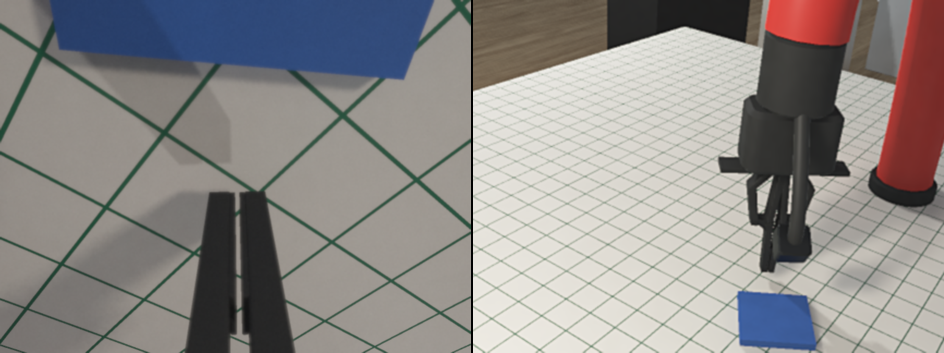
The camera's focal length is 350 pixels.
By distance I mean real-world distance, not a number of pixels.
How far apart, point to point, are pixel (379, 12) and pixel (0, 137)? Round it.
9 cm.
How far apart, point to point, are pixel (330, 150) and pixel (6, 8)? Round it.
8 cm.
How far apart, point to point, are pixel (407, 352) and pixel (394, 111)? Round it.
12 cm.
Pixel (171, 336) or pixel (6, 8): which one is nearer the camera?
Pixel (6, 8).
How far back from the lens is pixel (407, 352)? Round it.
15 cm.
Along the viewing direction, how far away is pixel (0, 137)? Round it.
9 cm.
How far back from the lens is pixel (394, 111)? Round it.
9 cm.
